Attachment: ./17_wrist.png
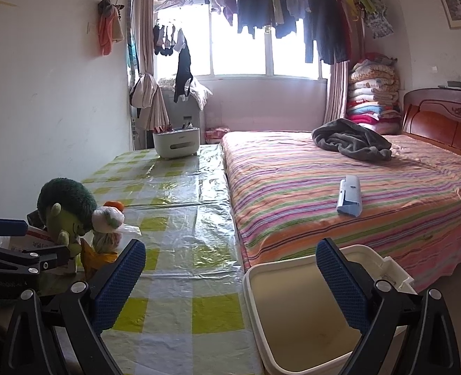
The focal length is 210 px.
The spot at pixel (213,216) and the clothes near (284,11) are 236 cm apart.
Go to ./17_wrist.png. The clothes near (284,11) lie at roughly 165 cm from the camera.
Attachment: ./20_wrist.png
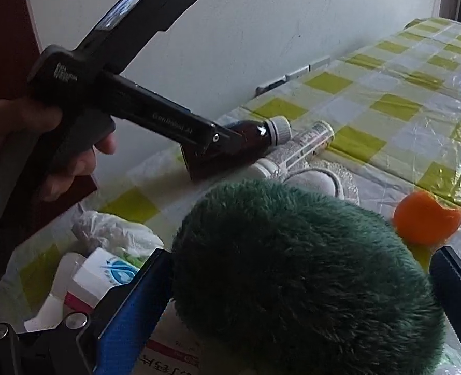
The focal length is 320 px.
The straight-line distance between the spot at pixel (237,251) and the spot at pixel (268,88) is 67 cm.
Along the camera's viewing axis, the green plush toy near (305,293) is 8 cm out.
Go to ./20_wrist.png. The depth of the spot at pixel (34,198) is 20 cm.
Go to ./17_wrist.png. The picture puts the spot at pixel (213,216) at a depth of 44 cm.
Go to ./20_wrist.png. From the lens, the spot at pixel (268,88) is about 71 cm away.
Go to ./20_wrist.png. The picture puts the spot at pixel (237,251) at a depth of 9 cm.
